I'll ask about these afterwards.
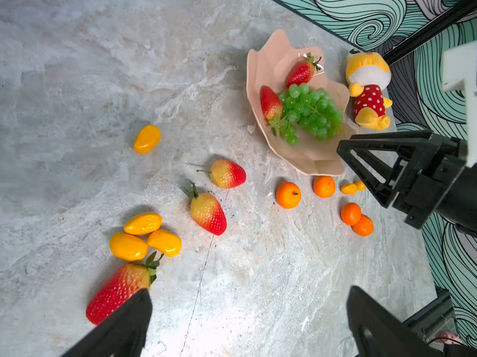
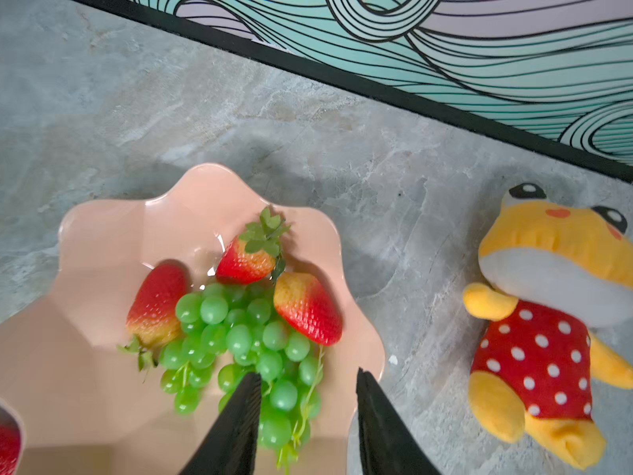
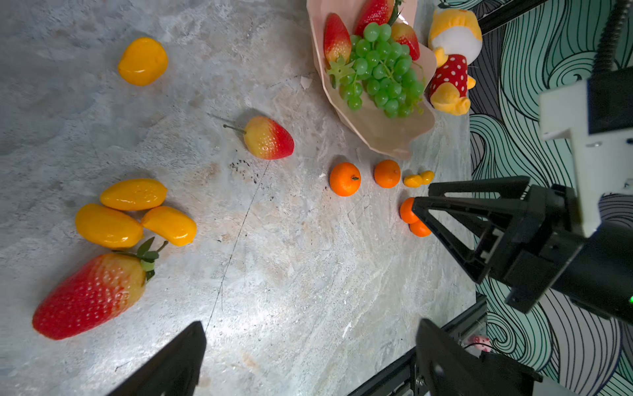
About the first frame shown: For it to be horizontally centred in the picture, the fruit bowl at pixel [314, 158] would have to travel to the left.
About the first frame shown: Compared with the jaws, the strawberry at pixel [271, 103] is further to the right in the image.
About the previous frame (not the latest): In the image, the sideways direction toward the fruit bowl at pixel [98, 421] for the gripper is left.
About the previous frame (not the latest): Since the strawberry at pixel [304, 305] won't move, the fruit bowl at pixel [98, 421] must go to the right in the image to meet it.
